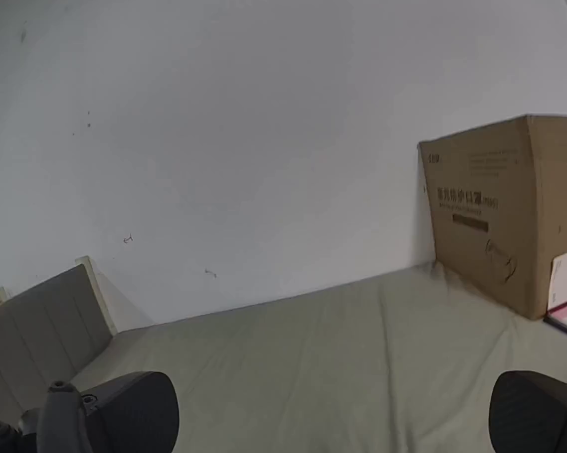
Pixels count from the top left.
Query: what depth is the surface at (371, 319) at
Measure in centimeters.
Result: 75.8 cm
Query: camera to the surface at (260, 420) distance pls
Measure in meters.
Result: 0.477 m
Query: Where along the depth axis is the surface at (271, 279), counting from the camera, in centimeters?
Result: 110.7 cm
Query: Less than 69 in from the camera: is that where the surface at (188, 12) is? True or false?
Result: true
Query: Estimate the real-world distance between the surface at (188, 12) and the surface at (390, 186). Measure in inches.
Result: 44.8 in
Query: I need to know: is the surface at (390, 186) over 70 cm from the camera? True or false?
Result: true
